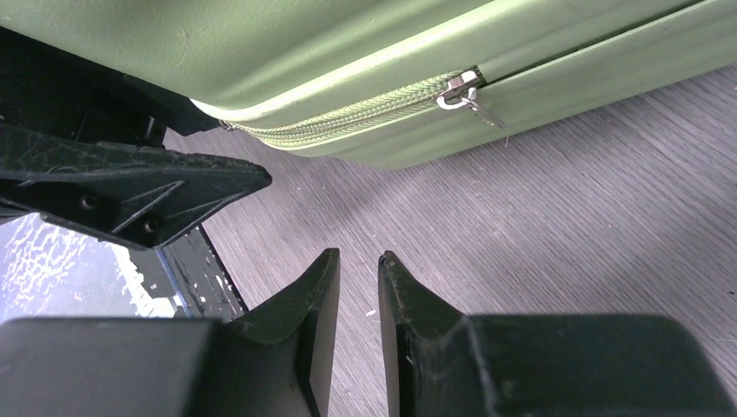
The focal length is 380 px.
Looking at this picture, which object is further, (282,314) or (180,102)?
(180,102)

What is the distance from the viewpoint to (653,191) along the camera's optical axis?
18.7cm

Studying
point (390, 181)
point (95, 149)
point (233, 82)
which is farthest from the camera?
point (390, 181)

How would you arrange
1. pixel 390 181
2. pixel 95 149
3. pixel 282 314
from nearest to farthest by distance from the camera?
1. pixel 282 314
2. pixel 95 149
3. pixel 390 181

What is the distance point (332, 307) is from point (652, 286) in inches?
6.58

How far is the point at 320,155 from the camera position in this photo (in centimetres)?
15.5

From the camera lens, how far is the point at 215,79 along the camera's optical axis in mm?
101

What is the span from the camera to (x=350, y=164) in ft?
0.909

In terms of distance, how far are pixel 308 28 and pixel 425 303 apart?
70 millimetres

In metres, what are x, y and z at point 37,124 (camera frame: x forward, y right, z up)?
(0.160, -0.141, 0.038)

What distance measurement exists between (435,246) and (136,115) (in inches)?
7.50

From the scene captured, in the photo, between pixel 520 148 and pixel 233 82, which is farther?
pixel 520 148

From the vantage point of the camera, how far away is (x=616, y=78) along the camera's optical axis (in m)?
0.137

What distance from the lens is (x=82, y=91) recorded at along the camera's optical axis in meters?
0.179

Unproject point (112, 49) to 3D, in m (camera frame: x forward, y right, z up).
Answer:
(0.086, -0.058, 0.038)

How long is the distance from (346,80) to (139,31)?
49 mm

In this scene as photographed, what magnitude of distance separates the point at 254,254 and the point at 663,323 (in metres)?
0.313

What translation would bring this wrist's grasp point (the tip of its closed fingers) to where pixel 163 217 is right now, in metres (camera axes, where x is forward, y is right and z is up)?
(0.039, -0.098, 0.016)

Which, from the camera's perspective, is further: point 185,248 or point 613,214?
point 185,248

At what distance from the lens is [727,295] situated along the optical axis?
171 millimetres

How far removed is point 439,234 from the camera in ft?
0.792

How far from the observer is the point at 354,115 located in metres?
0.119

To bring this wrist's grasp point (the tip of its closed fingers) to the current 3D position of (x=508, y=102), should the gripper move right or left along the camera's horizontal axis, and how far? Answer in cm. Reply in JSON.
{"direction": "right", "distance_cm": 5.3}

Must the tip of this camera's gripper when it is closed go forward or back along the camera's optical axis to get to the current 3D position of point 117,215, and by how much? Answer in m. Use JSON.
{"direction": "forward", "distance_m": 0.026}

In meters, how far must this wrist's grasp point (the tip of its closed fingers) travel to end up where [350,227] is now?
0.125

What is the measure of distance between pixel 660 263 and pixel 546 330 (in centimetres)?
20.0

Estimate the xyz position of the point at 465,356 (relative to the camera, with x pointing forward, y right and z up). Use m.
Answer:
(0.038, 0.010, -0.014)
